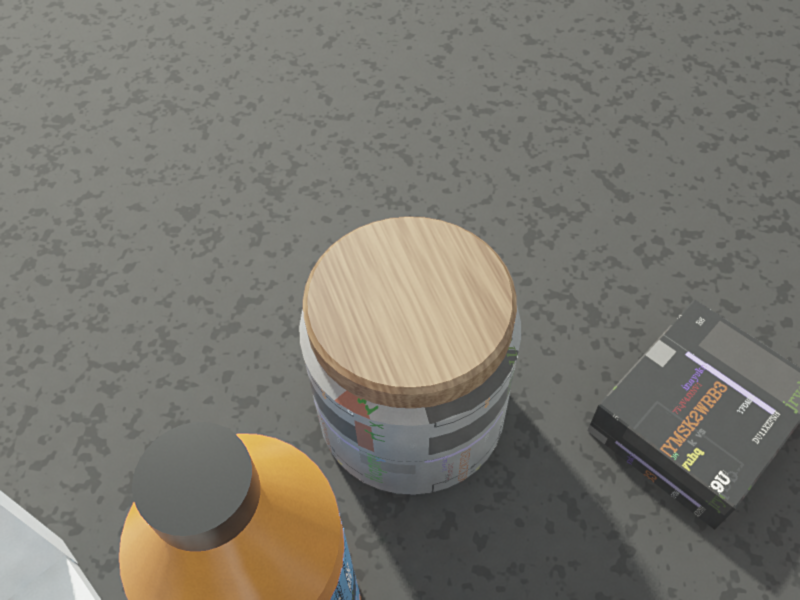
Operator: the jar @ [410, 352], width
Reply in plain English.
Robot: That'd be about 3.3 inches.
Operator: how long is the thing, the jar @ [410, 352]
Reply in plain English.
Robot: Best guess, 4.8 inches.
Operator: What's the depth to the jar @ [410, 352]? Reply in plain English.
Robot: The camera is 11.1 inches from the jar @ [410, 352].
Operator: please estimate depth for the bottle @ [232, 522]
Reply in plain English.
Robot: Depth: 7.6 inches.
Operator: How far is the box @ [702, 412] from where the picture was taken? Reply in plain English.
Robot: The box @ [702, 412] sits about 13.5 inches away.
